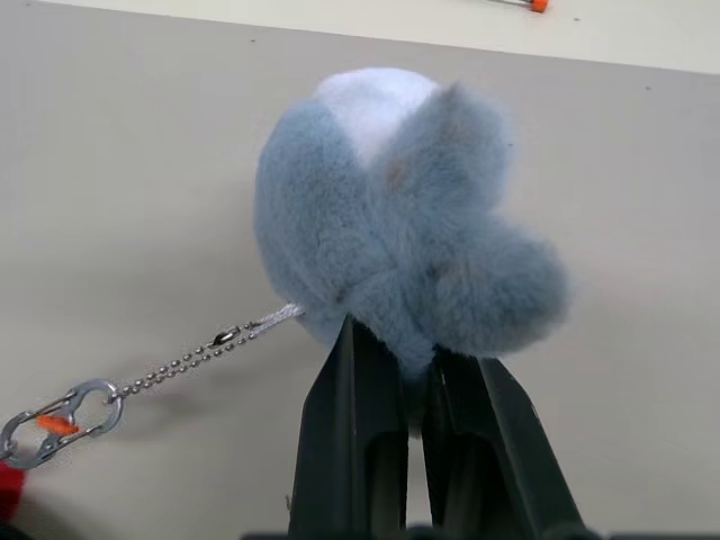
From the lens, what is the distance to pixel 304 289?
0.294ft

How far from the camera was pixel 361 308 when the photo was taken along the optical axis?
73 mm

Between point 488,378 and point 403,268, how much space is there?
21 mm

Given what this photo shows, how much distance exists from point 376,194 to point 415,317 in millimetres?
22

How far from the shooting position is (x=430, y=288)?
0.067 m

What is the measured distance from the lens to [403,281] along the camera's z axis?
0.232 feet

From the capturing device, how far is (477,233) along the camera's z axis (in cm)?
6.4

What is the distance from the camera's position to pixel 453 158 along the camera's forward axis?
67 millimetres

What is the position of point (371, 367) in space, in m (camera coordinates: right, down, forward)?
(0.003, 0.015, 0.067)

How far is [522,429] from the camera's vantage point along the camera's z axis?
0.203ft

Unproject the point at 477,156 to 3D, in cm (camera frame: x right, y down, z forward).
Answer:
(1.9, -1.7, 6.7)

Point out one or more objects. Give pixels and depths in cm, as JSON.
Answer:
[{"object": "fuzzy grey-white ball pouch", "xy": [395, 215], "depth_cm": 7.2}]

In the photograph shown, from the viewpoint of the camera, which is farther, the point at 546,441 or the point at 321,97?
the point at 321,97

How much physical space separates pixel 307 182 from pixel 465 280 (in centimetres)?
3.7

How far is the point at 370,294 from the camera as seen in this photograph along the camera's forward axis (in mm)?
73

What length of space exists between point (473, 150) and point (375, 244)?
0.85 inches

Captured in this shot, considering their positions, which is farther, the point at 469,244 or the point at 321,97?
the point at 321,97
